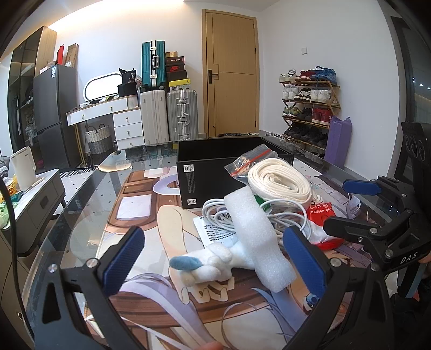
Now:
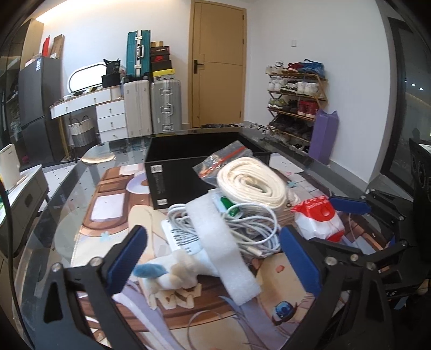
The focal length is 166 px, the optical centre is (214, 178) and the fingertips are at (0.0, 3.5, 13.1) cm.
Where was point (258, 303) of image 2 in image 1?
[290, 294]
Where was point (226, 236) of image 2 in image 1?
[265, 225]
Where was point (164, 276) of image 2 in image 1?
[200, 268]
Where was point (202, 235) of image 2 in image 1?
[243, 225]
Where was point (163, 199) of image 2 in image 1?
[192, 198]
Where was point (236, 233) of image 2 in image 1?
[271, 224]
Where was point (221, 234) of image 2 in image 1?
[261, 222]
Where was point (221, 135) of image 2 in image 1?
[245, 139]
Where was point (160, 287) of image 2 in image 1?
[195, 280]
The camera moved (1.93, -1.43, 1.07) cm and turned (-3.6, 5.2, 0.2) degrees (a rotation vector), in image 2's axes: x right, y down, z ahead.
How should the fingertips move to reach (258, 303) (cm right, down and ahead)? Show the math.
Same point in image 1: (290, 294)
Lens distortion: large, but it has little effect on this depth
Corrected for the turn = (290, 294) rotated by (3.6, -5.2, -0.2) degrees = (270, 275)
Shift in y = 275 - 303 = -28 px
Pixels from centre = 275 - 178 = 97 px
Depth = (focal length * move down - pixels from centre * move ahead) / shift = (166 * (-1.43) - 97 * 1.07) / (-28) = (-237.38 - 103.79) / (-28) = -341.17 / (-28) = 12.2 cm
Right of the camera: about 4.2 cm
Down from the camera: about 11.9 cm
Offset = (right, down, depth) - fingertips = (4.2, 11.9, 12.2) - (0.0, 3.5, 13.1) = (4.2, 8.4, -0.9) cm
Between the fingers? no
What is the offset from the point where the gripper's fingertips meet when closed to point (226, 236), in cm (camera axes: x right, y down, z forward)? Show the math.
Same point in image 1: (265, 225)
Lens distortion: small
Corrected for the turn = (265, 225) rotated by (3.6, -5.2, -0.2) degrees = (248, 213)
Shift in y = 213 - 236 = -23 px
Pixels from centre = 213 - 178 = 35 px
Depth = (focal length * move down - pixels from centre * move ahead) / shift = (166 * (-1.43) - 35 * 1.07) / (-23) = (-237.38 - 37.45) / (-23) = -274.83 / (-23) = 11.9 cm
Right of the camera = (x - centre x) * depth / focal length = (226 - 214) * 11.9 / 166 = 0.9 cm
Down from the camera = (y - centre y) * depth / focal length = (236 - 178) * 11.9 / 166 = 4.2 cm
Offset = (right, down, depth) - fingertips = (0.9, 4.2, 11.9) - (0.0, 3.5, 13.1) = (0.9, 0.7, -1.2) cm
Between the fingers? yes
